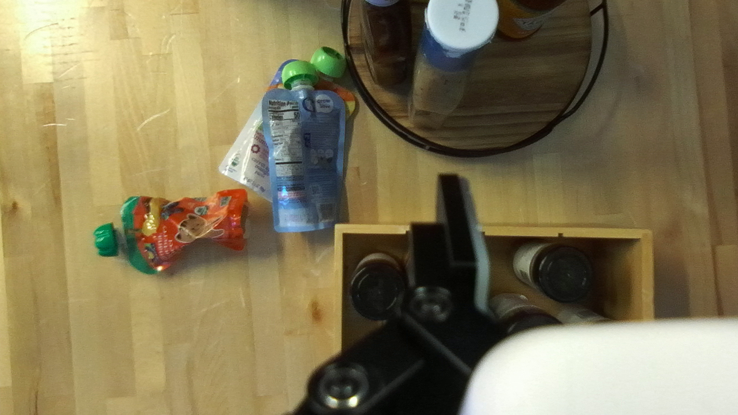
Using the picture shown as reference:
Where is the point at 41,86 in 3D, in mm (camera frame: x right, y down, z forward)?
(-309, -115, 562)

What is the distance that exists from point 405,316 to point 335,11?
49.3 cm

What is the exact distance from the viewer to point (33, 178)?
0.563 meters

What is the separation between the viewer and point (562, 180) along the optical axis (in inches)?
21.95

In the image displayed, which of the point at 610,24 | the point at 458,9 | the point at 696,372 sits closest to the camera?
the point at 696,372

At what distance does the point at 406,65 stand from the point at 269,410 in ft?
1.134

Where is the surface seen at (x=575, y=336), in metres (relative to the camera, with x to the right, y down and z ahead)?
(0.033, 0.020, 0.091)

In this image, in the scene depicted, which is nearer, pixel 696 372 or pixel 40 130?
pixel 696 372

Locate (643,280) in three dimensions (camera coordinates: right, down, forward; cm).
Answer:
(21.8, 5.8, 45.5)

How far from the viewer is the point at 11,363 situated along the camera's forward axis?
1.856 ft

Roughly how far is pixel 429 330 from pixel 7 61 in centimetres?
59.7

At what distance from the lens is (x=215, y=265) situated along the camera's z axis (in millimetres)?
563

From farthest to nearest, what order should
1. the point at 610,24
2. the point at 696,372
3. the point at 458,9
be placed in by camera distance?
the point at 610,24, the point at 458,9, the point at 696,372

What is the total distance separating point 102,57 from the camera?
56.1 centimetres

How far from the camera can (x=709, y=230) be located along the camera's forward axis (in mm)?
556

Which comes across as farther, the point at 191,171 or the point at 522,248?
the point at 191,171

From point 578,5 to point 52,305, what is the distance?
1.868ft

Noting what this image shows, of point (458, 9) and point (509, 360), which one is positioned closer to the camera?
point (509, 360)

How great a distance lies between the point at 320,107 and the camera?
53.6 cm

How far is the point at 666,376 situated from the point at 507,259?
47.1 centimetres

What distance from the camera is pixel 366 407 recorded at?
0.102 metres

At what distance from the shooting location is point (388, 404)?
0.354 feet

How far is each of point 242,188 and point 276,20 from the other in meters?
0.165
